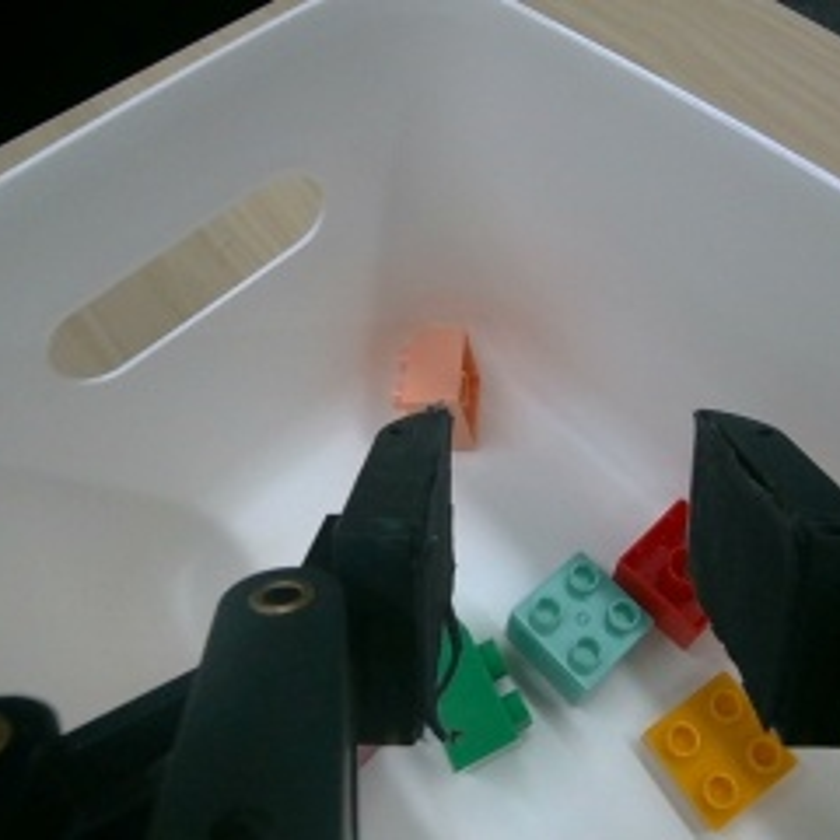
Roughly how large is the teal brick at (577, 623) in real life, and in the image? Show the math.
Real size ≈ 3.4 cm
Edges: (536, 665), (615, 586)
Apparent size = sqrt((615 - 536)^2 + (665 - 586)^2) = 112 px
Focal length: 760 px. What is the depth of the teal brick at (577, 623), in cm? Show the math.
Depth = focal length * real size / apparent size = 760 * 3.4 / 112 = 23.1 cm
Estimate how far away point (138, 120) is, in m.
0.17
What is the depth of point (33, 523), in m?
0.20
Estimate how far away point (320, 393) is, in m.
0.27
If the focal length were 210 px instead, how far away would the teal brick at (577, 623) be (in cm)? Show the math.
Depth = focal length * real size / apparent size = 210 * 3.4 / 112 = 6.4 cm
